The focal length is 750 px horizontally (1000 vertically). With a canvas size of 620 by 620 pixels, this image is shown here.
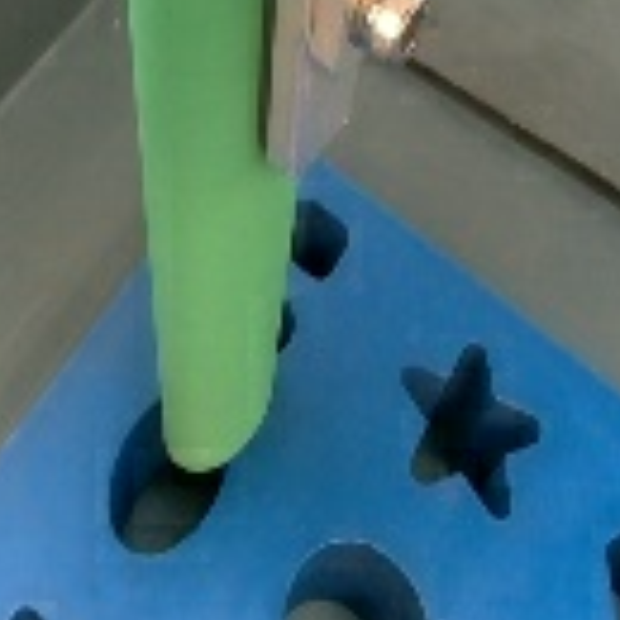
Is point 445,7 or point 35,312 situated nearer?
point 35,312

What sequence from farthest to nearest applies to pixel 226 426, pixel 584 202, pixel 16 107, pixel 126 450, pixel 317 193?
pixel 584 202 > pixel 16 107 > pixel 317 193 > pixel 126 450 > pixel 226 426

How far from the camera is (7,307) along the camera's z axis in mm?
299

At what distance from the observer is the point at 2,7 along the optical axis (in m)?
0.324

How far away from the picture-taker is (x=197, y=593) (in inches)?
8.71

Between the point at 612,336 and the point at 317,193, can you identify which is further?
the point at 612,336

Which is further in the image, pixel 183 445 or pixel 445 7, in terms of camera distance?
pixel 445 7

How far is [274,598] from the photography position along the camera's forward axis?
0.736 ft

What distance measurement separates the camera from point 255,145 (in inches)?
5.27

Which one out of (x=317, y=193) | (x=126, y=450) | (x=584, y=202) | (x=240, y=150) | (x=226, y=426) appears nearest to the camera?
(x=240, y=150)

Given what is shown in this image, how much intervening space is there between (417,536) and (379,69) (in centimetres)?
20.5

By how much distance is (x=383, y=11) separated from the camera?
0.110m

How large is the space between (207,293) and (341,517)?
0.320 ft

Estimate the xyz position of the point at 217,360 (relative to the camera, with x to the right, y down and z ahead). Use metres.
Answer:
(-0.023, 0.009, 0.179)

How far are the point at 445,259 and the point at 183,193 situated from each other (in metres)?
0.161

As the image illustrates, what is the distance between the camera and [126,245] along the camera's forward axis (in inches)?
12.61

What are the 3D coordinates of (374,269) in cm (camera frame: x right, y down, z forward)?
(2.2, -1.1, 27.5)

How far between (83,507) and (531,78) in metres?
0.259

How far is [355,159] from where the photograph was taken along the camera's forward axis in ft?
1.176

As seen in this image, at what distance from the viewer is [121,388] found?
0.793 ft

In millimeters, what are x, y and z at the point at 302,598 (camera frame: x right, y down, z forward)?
(-3, 72, 259)

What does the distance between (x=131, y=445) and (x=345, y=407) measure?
71 millimetres

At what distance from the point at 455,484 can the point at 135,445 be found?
0.103 metres
